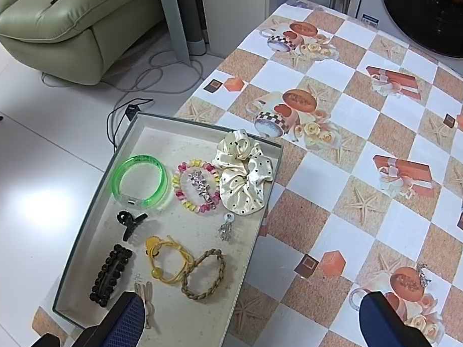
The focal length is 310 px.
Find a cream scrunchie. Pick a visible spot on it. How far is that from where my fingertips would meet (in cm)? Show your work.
Where the fingertips would meet: at (253, 299), depth ≈ 12.9 cm
Cream scrunchie: at (243, 181), depth ≈ 38.1 cm
Ahead = object depth − fingertip depth = 38.1 − 12.9 = 25.2 cm
Right of the fingertips ≈ -1.0 cm
Down from the fingertips ≈ -7.8 cm
Straight-line distance = √(ahead² + right² + down²) = √(25.2² + (-1.0)² + (-7.8)²) = 26.4 cm
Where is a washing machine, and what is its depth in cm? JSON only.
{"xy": [441, 4], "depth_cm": 70.8}
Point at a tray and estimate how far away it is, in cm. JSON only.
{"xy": [187, 335], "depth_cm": 33.5}
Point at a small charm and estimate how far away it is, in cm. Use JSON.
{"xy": [226, 226], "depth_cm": 37.7}
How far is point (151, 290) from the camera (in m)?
0.350
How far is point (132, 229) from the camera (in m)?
0.370
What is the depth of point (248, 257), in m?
0.334
